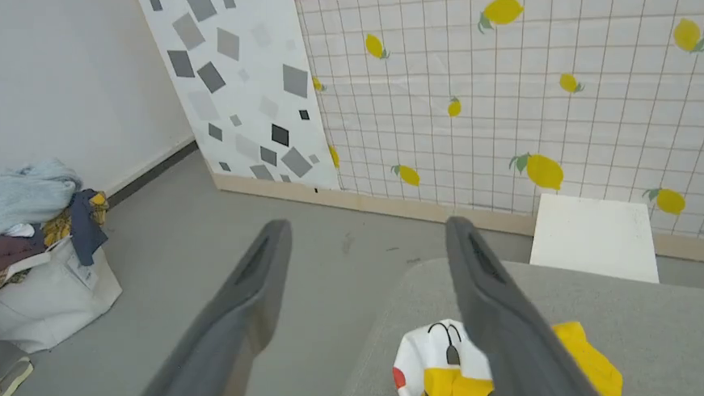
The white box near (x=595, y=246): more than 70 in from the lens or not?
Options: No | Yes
No

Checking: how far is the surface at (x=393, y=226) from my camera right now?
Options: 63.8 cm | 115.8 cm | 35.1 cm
115.8 cm

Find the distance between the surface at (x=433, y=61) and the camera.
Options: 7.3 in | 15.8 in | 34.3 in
34.3 in

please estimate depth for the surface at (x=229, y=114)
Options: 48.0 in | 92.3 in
48.0 in

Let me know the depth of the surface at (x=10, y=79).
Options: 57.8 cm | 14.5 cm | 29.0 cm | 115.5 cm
115.5 cm

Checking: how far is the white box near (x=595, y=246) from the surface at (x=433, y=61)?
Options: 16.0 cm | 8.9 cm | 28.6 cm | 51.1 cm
51.1 cm

